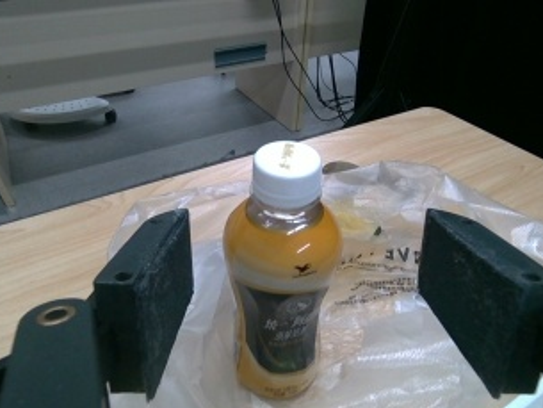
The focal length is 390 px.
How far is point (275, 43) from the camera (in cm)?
147.3
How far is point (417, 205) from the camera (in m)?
0.308
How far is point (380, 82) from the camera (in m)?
1.415
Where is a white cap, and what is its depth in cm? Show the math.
Location: (287, 179)
Endpoints: (253, 174), (321, 174)
Size in pixels = 321 - 253 = 68 px
Real size ≈ 2.8 cm
Depth = focal length × real size / size in pixels = 390 × 2.8 / 68 = 16.1 cm
